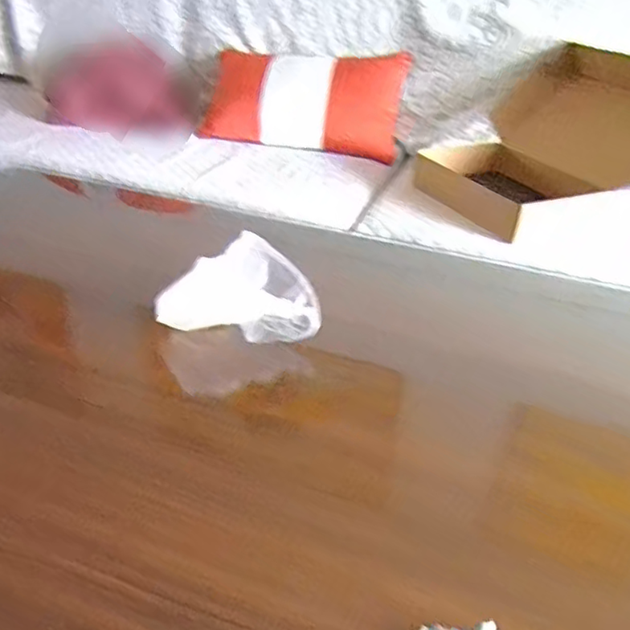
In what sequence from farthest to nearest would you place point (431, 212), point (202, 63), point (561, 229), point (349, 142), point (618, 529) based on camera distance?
point (202, 63)
point (349, 142)
point (431, 212)
point (561, 229)
point (618, 529)

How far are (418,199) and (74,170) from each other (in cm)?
82.5

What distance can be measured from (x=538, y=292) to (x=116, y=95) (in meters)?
1.342

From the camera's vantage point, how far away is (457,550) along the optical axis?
2.009ft

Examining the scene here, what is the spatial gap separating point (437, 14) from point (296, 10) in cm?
40.4

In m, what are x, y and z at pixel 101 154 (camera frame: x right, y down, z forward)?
(-0.527, -0.396, 1.493)

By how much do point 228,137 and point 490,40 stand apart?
74.7 cm

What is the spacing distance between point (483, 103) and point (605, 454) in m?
1.136

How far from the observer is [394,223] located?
133.7cm

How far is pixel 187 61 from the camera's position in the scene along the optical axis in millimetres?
1802

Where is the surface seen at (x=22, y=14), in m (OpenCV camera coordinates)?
(-0.961, -0.987, 1.990)

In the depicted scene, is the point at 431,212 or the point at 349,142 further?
the point at 349,142

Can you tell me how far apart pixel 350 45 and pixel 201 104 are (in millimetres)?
501

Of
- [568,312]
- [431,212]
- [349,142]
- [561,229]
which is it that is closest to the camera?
[568,312]

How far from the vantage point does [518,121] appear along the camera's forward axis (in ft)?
5.174

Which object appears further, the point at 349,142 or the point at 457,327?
the point at 349,142

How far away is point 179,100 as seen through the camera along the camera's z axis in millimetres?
1831

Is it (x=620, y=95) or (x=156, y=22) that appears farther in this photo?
(x=156, y=22)

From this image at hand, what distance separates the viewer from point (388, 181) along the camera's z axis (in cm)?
152.6

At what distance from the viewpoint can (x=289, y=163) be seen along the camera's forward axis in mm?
1567

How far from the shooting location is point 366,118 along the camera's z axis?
1.637 metres

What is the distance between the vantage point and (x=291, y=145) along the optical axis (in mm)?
1689

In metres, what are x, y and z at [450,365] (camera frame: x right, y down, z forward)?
(0.202, 0.075, 0.901)
